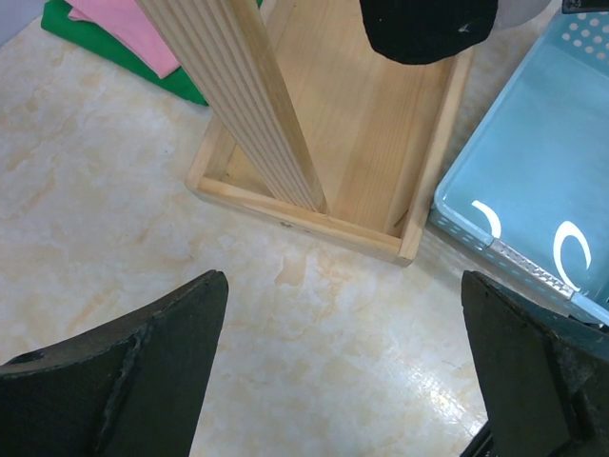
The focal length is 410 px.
Question: Is the wooden stand at pixel (330,170) positioned right of where the gripper is?
Answer: no

Question: Which horizontal direction in the frame leads the blue basket at pixel (582,188) to the wooden stand at pixel (330,170)?
Answer: left

Question: Would the gripper fingertips undershoot the wooden stand at pixel (330,170) given a forward move of 100 millimeters?
Answer: yes

